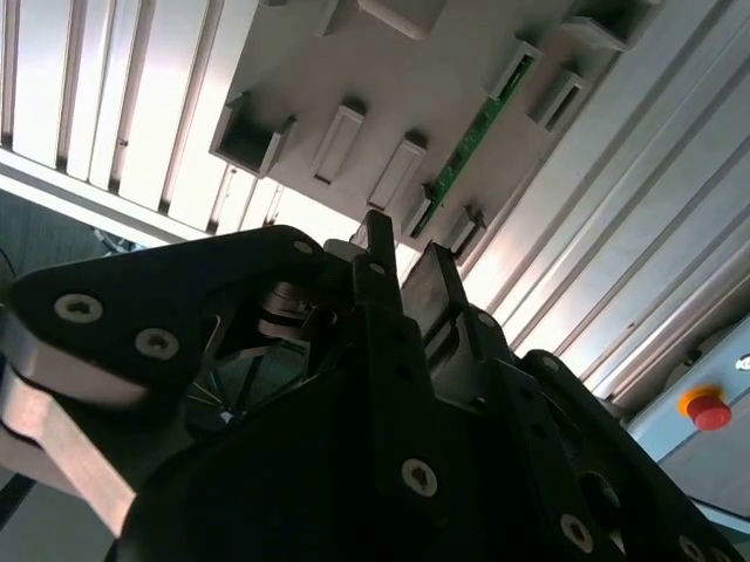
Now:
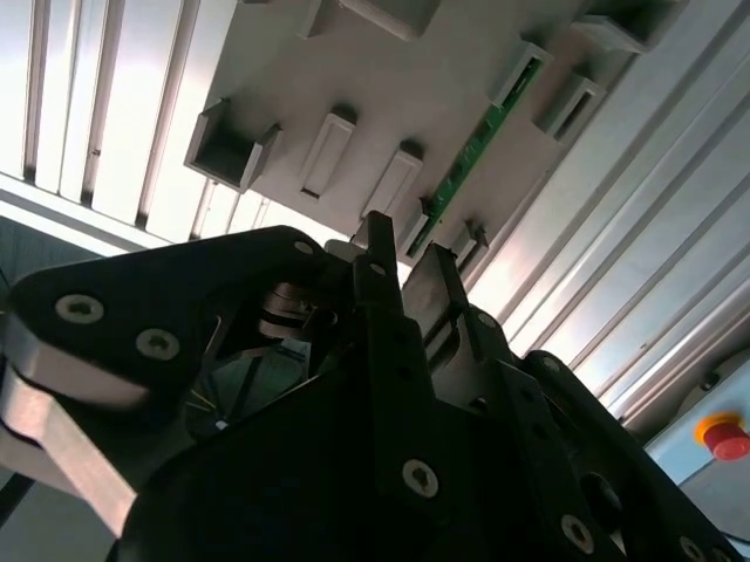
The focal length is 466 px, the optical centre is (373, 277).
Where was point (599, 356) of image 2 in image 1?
[588, 337]
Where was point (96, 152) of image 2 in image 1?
[124, 143]
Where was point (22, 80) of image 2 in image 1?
[59, 75]
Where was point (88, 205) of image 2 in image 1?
[115, 192]
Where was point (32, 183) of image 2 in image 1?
[63, 171]
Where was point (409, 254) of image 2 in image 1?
[413, 236]
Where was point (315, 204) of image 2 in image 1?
[327, 190]
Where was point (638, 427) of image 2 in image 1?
[626, 403]
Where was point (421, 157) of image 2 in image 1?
[424, 146]
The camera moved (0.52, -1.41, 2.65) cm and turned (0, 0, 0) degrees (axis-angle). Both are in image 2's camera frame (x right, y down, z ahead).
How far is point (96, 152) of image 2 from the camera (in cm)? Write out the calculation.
Same point in image 1: (124, 143)
Lens distortion: small
With the camera's turn undone = (124, 143) rotated by (0, 0, 0) degrees = (124, 143)
Shift in x = 124 − 96 = 28 px
Pixels from centre = 124 − 373 = -249 px
Depth = (focal length × move right − pixels from centre × move ahead) ÷ shift = (466 × 0.52 − (-249) × 2.65) ÷ 28 = (242.32 − (-659.85)) ÷ 28 = 902.17 ÷ 28 = 32.2 cm
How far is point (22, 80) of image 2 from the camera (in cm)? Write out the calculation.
Same point in image 1: (59, 75)
Lens distortion: small
With the camera's turn undone = (59, 75) rotated by (0, 0, 0) degrees = (59, 75)
Shift in x = 59 − 22 = 37 px
Pixels from centre = 59 − 373 = -314 px
Depth = (focal length × move right − pixels from centre × move ahead) ÷ shift = (466 × 0.52 − (-314) × 2.65) ÷ 37 = (242.32 − (-832.1)) ÷ 37 = 1074.42 ÷ 37 = 29.0 cm
